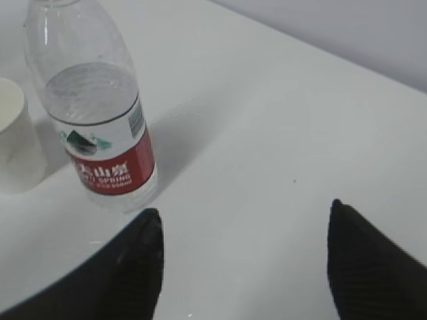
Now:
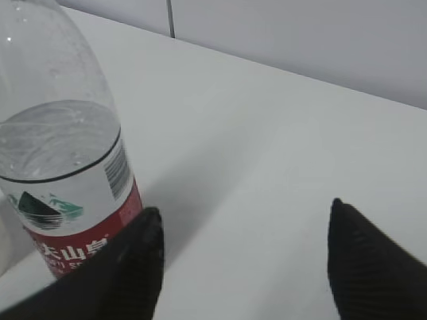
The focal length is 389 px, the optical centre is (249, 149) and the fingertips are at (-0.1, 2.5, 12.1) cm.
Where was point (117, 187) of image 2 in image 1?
[135, 131]
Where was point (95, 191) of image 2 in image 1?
[120, 133]
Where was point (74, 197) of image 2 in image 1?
[106, 136]
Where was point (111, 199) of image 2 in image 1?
[131, 139]
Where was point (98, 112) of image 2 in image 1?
[126, 80]
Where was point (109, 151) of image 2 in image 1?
[131, 107]
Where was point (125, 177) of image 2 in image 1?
[140, 123]
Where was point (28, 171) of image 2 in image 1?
[76, 117]
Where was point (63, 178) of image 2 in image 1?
[100, 124]
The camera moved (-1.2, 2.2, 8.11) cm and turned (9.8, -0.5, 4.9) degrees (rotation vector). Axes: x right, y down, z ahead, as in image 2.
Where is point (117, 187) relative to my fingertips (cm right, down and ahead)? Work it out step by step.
Same point in image 1: (135, 131)
Lens distortion: small
With the camera's turn undone = (135, 131) rotated by (-9.8, 0.5, -4.9) degrees = (139, 207)
Disparity in x = 139 - 117 = 22 px
Pixels from centre = 139 - 249 = -110 px
Depth = (focal length * move right - pixels from centre * move ahead) / disparity = (389 * (-1.2) - (-110) * 8.11) / 22 = (-466.8 - (-892.1)) / 22 = 425.3 / 22 = 19.3 cm
Right of the camera = (x - centre x) * depth / focal length = (117 - 249) * 19.3 / 389 = -6.5 cm
Down from the camera = (y - centre y) * depth / focal length = (187 - 149) * 19.3 / 389 = 1.9 cm
From the fingertips = (right, down, depth) - fingertips = (-6.5, 1.9, 19.3) - (-0.1, 2.5, 12.1) = (-6.4, -0.6, 7.2) cm
Is that point where the fingertips would close? no
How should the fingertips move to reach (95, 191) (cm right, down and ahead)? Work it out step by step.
Same point in image 1: (120, 133)
Lens distortion: small
With the camera's turn undone = (120, 133) rotated by (-9.8, 0.5, -4.9) degrees = (124, 211)
Disparity in x = 124 - 95 = 29 px
Pixels from centre = 124 - 249 = -125 px
Depth = (focal length * move right - pixels from centre * move ahead) / disparity = (389 * (-1.2) - (-125) * 8.11) / 29 = (-466.8 - (-1013.75)) / 29 = 546.95 / 29 = 18.9 cm
Right of the camera = (x - centre x) * depth / focal length = (95 - 249) * 18.9 / 389 = -7.5 cm
Down from the camera = (y - centre y) * depth / focal length = (191 - 149) * 18.9 / 389 = 2.0 cm
From the fingertips = (right, down, depth) - fingertips = (-7.5, 2.0, 18.9) - (-0.1, 2.5, 12.1) = (-7.4, -0.5, 6.8) cm
Is that point where the fingertips would close? no
